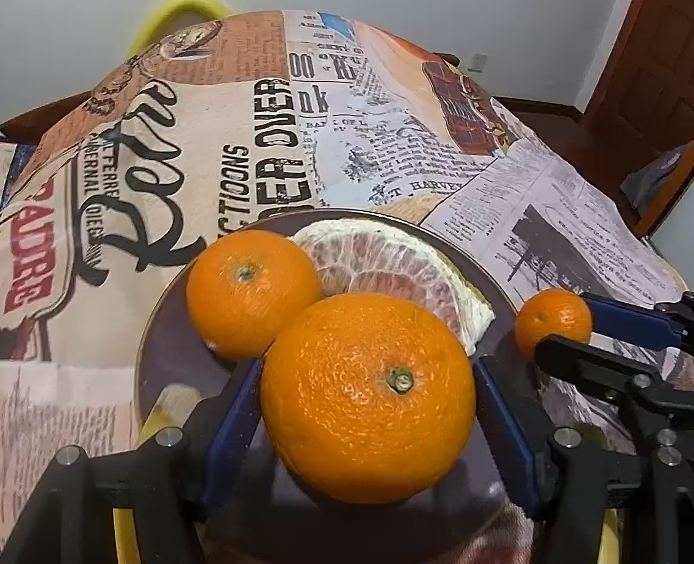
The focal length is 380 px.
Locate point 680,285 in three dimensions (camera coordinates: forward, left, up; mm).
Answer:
(281, -353, -9)

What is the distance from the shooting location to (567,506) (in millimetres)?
51

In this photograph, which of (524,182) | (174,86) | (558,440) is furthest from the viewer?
(174,86)

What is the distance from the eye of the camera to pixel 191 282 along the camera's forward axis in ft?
0.516

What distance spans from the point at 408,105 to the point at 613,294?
0.288 meters

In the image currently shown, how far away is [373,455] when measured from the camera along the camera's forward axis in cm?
8.5

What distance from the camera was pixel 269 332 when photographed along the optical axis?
0.150m

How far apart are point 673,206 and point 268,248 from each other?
1.402m

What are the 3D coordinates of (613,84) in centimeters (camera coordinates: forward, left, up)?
(148.8, -147.5, 109.8)

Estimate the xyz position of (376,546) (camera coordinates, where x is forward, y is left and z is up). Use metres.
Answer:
(0.123, -0.010, -0.106)

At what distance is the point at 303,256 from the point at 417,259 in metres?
0.060

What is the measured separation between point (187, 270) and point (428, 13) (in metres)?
1.537

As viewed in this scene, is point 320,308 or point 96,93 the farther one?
point 96,93

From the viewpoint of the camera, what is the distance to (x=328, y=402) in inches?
3.55

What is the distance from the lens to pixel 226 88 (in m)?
0.357

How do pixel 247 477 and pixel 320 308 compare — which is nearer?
pixel 320 308

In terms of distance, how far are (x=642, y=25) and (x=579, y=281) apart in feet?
6.907

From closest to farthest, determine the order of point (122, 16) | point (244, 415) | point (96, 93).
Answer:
1. point (244, 415)
2. point (96, 93)
3. point (122, 16)

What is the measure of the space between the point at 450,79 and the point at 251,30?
11.41 inches

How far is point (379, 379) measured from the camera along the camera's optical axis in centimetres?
9.2

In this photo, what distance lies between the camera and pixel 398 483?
8.7cm

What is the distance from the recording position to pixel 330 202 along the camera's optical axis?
26.5 cm

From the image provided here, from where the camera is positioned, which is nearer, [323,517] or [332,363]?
[332,363]
